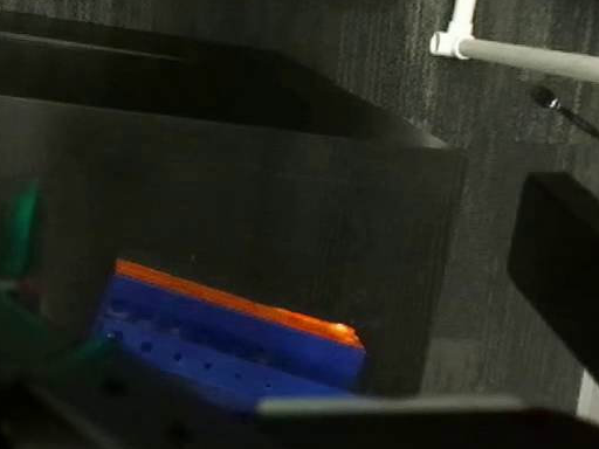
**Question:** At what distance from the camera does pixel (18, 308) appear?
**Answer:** 10.8 cm

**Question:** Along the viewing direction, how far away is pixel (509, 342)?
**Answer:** 174.3 cm

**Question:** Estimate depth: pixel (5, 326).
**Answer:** 10.3 cm

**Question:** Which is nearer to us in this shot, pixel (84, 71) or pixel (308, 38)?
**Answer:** Pixel (84, 71)

